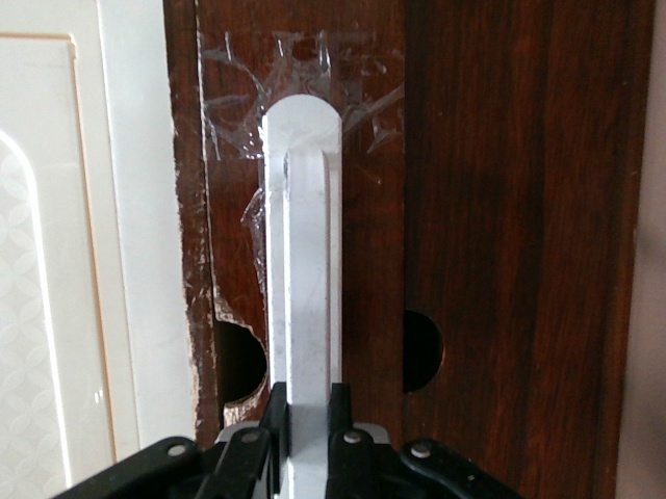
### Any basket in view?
no

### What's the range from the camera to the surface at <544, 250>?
The depth is 0.185 m.

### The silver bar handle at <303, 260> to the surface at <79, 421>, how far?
That's roughly 0.143 m.

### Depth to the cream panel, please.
I'd say 0.177 m.

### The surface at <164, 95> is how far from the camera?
Looks like 0.168 m.

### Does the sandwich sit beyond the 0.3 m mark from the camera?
This image doesn't seem to have a sandwich in it.

